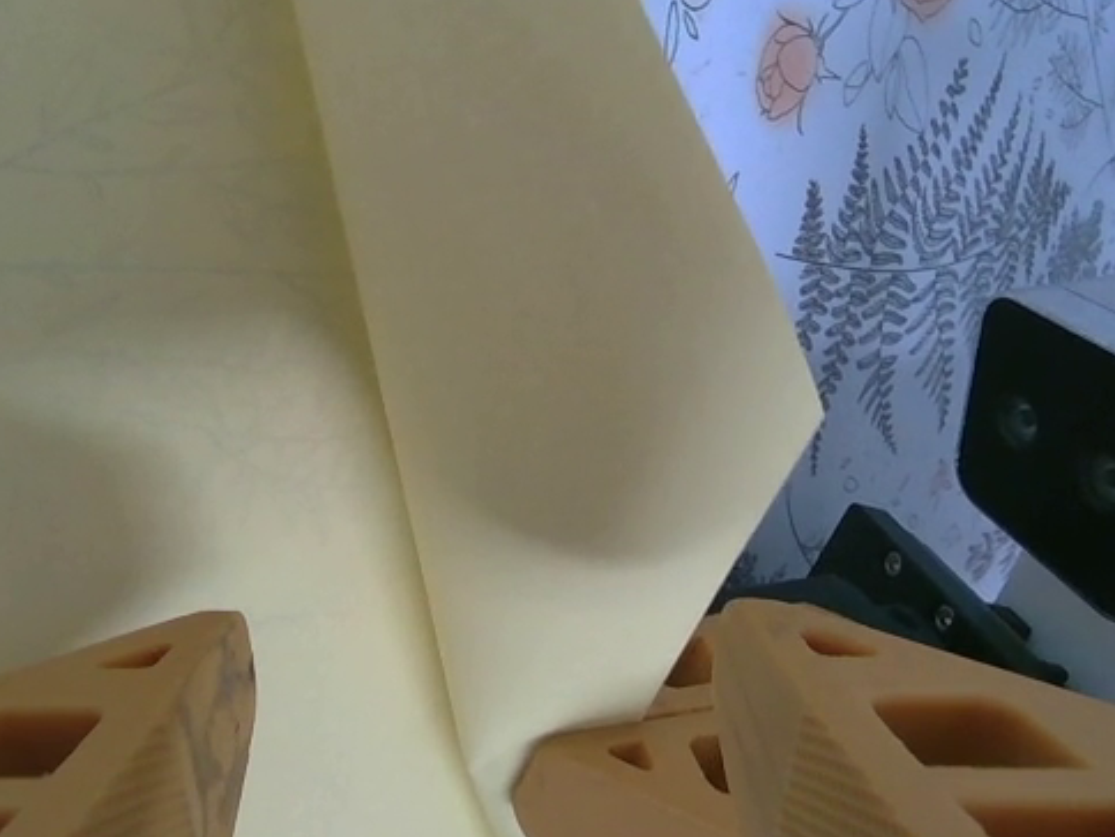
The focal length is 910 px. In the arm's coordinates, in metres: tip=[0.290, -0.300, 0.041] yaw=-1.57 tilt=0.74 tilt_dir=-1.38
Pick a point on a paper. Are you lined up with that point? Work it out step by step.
Paper: pixel (109, 404)
Spot straight below the gripper: (319, 529)
Gap right in the image ≈ -0.024 m
Gap up in the image ≈ 0.025 m
Image right, in the arm's axes = (cos(yaw), sin(yaw)) = (cos(-1.57), sin(-1.57)) = (0.001, -1.000)
Image up, in the arm's axes = (-sin(yaw), cos(yaw)) = (1.000, 0.001)
Move = gap right · image right + gap up · image up = -0.024 · (0.001, -1.000) + 0.025 · (1.000, 0.001) = (0.025, 0.024) m
Goal = tip + move = (0.290, -0.300) + (0.025, 0.024) = (0.315, -0.276) m
Distance to move = √(0.025² + 0.024²) = 0.035 m
Lined up (within 0.02 m)? 0.035 ≥ 0.02, so no
